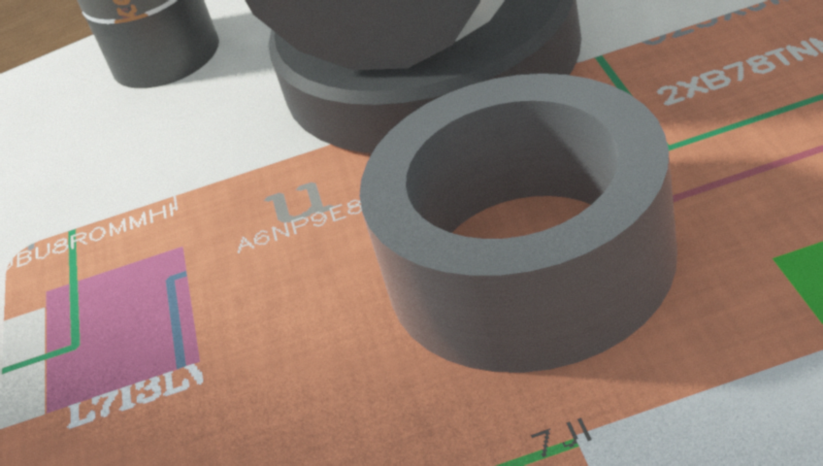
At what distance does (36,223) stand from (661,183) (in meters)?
0.29

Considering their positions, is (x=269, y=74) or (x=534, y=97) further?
(x=269, y=74)

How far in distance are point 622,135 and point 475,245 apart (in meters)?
0.07

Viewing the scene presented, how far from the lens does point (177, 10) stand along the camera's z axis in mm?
579

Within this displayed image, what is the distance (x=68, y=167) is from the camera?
56.0 centimetres

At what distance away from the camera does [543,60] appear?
497mm

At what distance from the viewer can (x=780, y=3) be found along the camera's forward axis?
0.53m

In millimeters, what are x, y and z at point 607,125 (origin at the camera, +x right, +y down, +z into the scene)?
(70, -38, 416)

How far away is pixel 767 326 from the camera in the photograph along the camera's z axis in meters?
0.40

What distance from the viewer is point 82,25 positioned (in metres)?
2.58

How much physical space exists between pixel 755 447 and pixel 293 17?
0.828ft

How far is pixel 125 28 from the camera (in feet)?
1.89

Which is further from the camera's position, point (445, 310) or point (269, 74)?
point (269, 74)

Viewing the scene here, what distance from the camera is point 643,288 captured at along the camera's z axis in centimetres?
39.7

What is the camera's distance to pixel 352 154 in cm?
51.7

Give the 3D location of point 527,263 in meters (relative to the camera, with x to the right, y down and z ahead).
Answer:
(0.037, 0.010, 0.373)

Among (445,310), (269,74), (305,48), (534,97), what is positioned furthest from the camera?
(269,74)

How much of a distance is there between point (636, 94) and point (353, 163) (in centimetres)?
12.7

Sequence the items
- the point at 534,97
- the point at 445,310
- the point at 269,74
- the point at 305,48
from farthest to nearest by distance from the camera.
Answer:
1. the point at 269,74
2. the point at 305,48
3. the point at 534,97
4. the point at 445,310

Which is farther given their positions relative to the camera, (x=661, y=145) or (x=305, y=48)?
(x=305, y=48)

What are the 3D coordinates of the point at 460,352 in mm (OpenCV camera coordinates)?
(17, 42, 406)

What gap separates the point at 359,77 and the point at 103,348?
15.5 cm

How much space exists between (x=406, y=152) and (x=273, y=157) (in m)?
0.12
